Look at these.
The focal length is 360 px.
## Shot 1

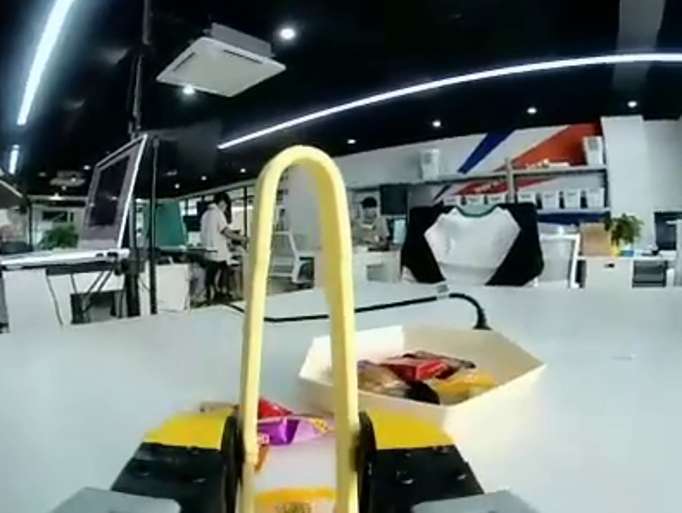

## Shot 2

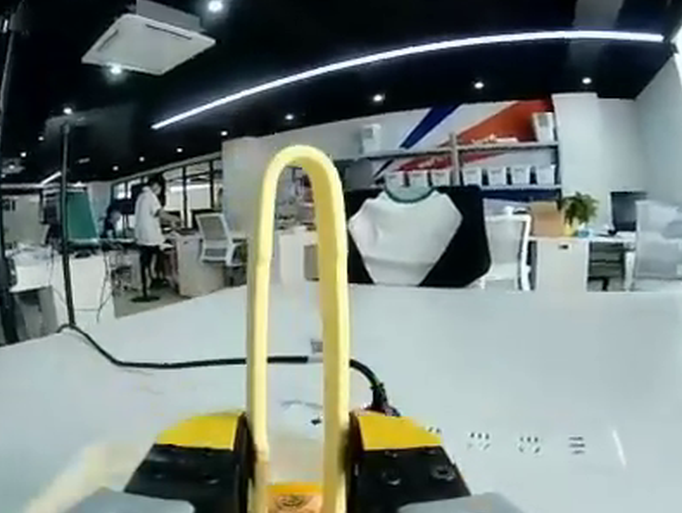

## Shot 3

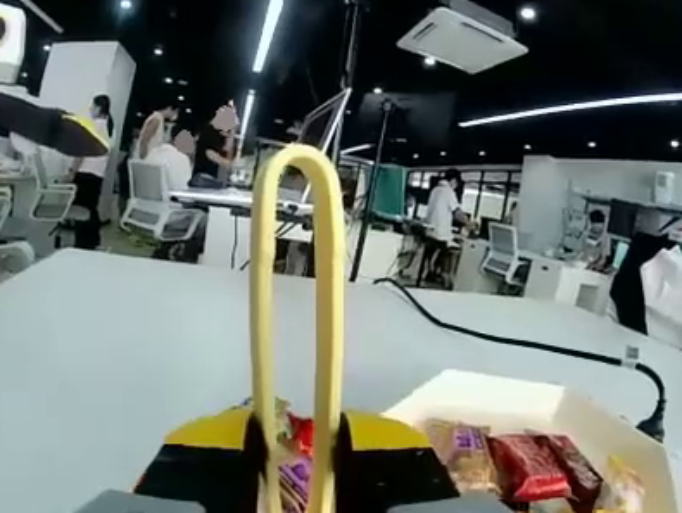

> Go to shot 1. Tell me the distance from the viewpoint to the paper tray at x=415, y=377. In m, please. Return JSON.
{"estimate_m": 0.3}
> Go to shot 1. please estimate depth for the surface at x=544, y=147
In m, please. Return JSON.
{"estimate_m": 4.4}
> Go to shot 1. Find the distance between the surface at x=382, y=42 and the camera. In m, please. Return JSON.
{"estimate_m": 3.2}
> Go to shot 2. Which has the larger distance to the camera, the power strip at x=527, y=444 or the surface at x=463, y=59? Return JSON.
{"estimate": "surface at x=463, y=59"}
